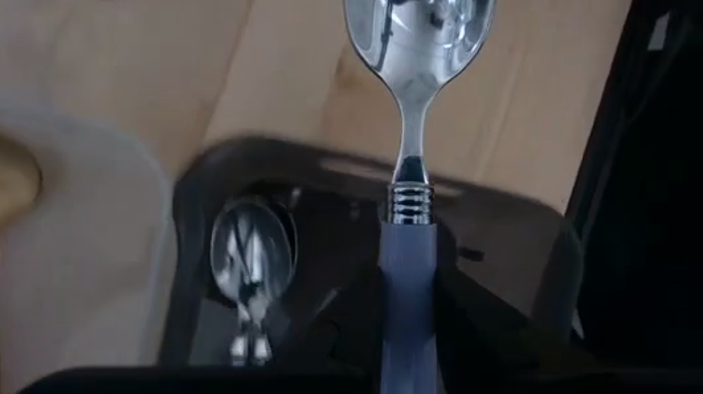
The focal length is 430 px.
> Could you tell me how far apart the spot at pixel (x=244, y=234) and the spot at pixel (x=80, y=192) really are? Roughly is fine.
3 in
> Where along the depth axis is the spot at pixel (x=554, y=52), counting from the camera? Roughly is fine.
10 in
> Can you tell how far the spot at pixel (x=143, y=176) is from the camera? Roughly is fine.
8 in
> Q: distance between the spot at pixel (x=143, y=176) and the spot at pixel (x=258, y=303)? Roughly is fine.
3 in
